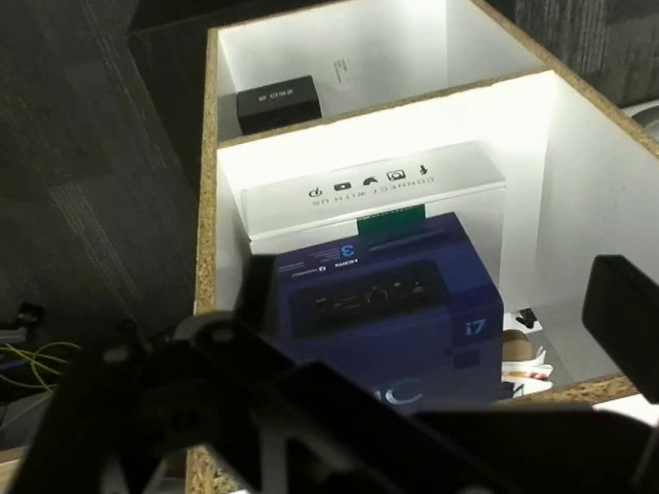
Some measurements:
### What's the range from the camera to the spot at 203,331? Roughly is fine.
113 millimetres

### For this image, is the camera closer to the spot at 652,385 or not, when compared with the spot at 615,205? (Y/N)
Y

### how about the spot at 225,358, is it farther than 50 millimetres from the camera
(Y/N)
Y

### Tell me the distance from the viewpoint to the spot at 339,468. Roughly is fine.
79 millimetres

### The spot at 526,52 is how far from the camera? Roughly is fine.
424 millimetres

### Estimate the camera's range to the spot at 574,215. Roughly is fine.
410 millimetres

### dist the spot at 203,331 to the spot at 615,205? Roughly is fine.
332 millimetres

